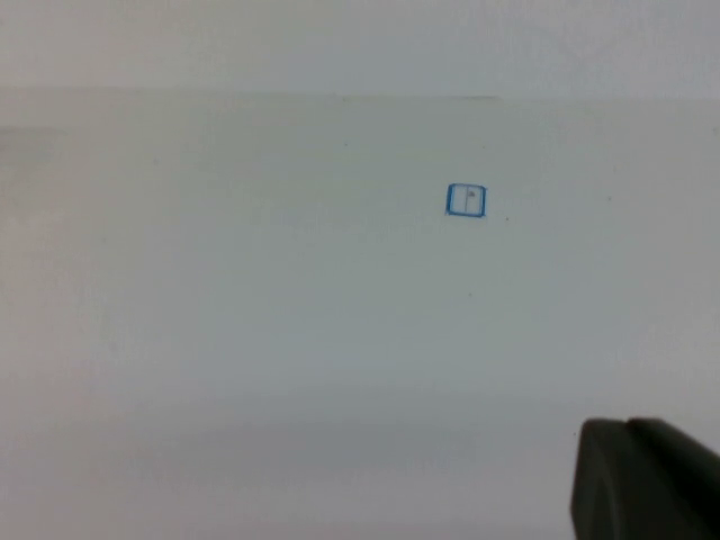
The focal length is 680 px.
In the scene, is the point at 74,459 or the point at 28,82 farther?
the point at 28,82

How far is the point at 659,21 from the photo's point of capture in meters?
0.51

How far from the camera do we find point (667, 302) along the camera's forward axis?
15.20 inches

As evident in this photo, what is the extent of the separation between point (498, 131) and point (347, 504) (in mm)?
338

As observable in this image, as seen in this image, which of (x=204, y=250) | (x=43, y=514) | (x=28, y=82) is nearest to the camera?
(x=43, y=514)

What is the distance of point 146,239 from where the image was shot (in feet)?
1.35

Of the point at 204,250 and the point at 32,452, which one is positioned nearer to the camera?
the point at 32,452

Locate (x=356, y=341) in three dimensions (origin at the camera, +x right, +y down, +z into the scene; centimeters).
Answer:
(0.3, 3.3, 35.1)

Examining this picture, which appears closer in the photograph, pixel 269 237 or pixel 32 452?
pixel 32 452

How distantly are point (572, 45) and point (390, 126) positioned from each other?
0.512 ft

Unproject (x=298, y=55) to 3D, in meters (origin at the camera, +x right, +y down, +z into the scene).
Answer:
(-0.041, -0.176, 0.541)

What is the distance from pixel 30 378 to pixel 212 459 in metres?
0.10

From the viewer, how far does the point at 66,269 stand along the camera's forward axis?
39.0 centimetres

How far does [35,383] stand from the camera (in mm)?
325

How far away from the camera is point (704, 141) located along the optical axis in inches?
20.19

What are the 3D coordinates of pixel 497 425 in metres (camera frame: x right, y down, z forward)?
(0.068, 0.068, 0.314)

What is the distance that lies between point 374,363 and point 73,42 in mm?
376

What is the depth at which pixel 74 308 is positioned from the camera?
36.5cm

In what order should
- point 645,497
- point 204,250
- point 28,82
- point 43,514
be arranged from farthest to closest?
point 28,82
point 204,250
point 43,514
point 645,497

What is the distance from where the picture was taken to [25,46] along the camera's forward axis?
53.7 centimetres

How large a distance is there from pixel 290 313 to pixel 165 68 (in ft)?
0.94

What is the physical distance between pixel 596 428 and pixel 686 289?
0.33 metres

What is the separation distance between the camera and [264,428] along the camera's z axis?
0.31 metres
